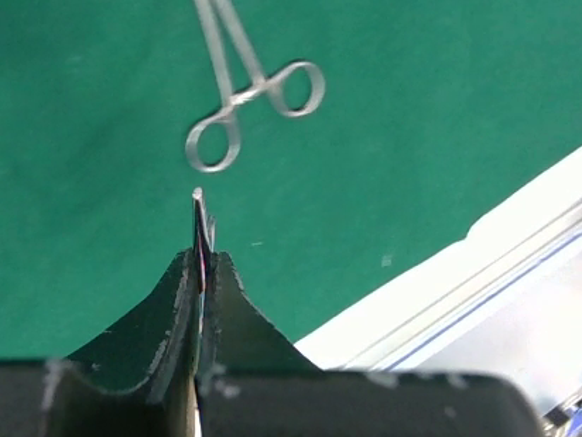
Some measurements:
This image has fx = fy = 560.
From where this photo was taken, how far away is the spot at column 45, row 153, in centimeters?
approximately 20.5 centimeters
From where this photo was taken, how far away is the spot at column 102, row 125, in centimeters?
approximately 21.2 centimeters
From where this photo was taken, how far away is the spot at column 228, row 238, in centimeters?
approximately 28.7 centimeters
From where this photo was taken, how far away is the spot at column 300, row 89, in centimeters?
approximately 25.8 centimeters
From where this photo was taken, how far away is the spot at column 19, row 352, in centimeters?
approximately 25.3 centimeters
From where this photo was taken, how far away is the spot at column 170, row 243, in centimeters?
approximately 26.8 centimeters
